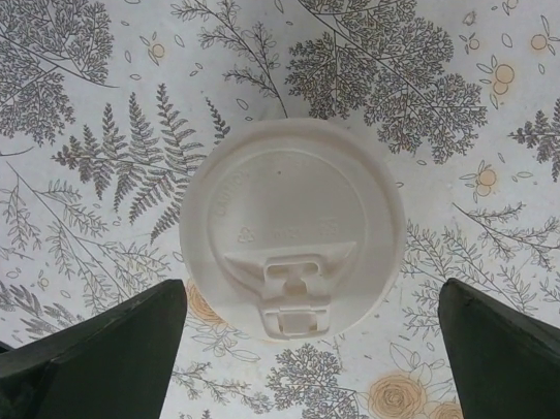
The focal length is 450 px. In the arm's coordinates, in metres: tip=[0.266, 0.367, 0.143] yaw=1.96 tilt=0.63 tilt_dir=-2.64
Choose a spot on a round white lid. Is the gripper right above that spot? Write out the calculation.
Round white lid: pixel (293, 216)
Where the gripper would land: (314, 267)
Gap right in the picture ≈ -0.007 m
Gap up in the picture ≈ 0.019 m
Picture right, in the arm's axes = (cos(yaw), sin(yaw)) = (cos(1.96), sin(1.96)) = (-0.379, 0.925)
Picture up, in the arm's axes = (-sin(yaw), cos(yaw)) = (-0.925, -0.379)
Move = gap right × picture right + gap up × picture up = -0.007 × (-0.379, 0.925) + 0.019 × (-0.925, -0.379) = (-0.015, -0.014) m
New position = tip + move = (0.266, 0.367) + (-0.015, -0.014) = (0.251, 0.353) m
Length of the move = √((-0.015)² + (-0.014)²) = 0.021 m
Lined up (within 0.02 m)? 0.021 ≥ 0.02, so no
